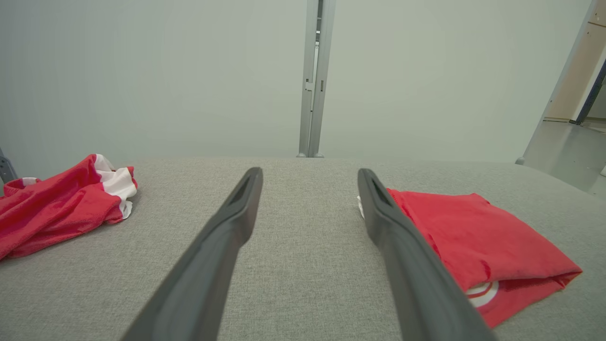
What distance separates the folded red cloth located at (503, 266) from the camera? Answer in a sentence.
Relative to the camera, the folded red cloth located at (503, 266) sits at a depth of 8.5 inches.
